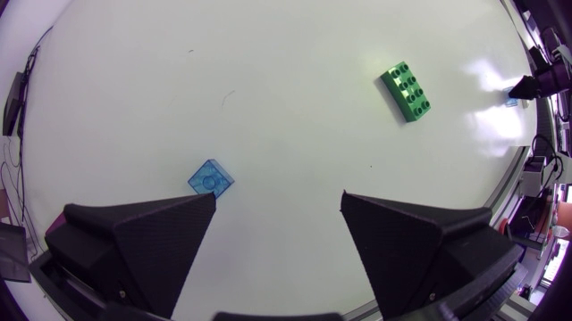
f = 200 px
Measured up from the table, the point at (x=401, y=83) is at 2.0 centimetres.
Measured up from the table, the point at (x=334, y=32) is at 0.0 centimetres.
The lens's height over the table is 19.9 centimetres.
